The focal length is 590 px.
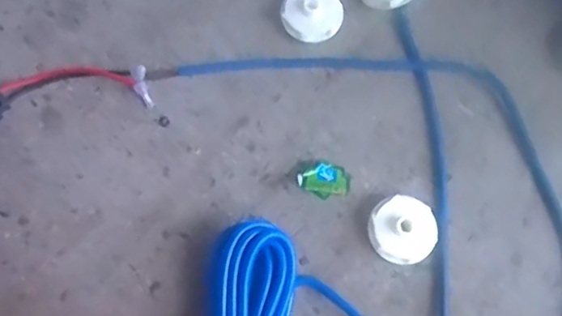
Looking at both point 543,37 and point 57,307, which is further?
point 543,37

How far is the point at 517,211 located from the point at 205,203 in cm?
26.6

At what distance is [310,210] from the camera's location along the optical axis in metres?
0.501

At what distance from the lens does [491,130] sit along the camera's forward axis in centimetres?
52.3

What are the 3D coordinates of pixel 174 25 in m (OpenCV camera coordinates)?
(-0.099, -0.124, 0.552)

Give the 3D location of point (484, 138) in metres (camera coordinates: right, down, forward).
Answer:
(0.179, -0.017, 0.520)

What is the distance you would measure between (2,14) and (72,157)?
0.160m

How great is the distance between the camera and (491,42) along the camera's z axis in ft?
1.784

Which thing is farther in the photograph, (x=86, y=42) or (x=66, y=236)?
(x=86, y=42)

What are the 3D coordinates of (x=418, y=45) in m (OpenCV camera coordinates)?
(0.126, -0.103, 0.543)

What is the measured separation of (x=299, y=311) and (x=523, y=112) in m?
0.265

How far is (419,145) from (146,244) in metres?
0.248

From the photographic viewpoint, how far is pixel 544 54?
53.9cm

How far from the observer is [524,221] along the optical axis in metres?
0.500

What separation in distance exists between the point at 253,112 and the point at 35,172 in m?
0.195

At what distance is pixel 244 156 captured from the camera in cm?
51.0

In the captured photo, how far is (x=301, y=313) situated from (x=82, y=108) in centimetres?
26.1

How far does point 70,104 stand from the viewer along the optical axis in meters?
0.529

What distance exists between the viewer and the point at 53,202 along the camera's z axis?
0.501 meters

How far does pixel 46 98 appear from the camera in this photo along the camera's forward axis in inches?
20.80
